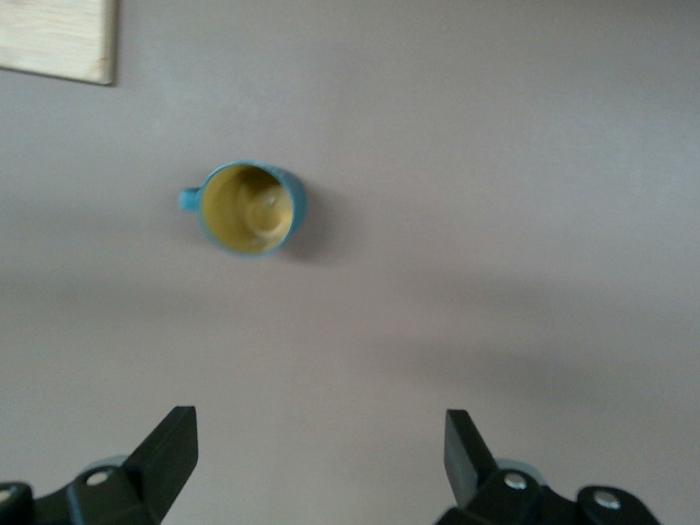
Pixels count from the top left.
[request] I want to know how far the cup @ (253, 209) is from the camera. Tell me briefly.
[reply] The cup @ (253, 209) sits 453 millimeters from the camera.
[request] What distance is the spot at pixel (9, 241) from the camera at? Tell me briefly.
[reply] In this image, the depth of the spot at pixel (9, 241) is roughly 470 millimeters.
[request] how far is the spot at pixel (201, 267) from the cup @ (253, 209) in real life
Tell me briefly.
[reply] The distance of the cup @ (253, 209) from the spot at pixel (201, 267) is about 89 millimeters.
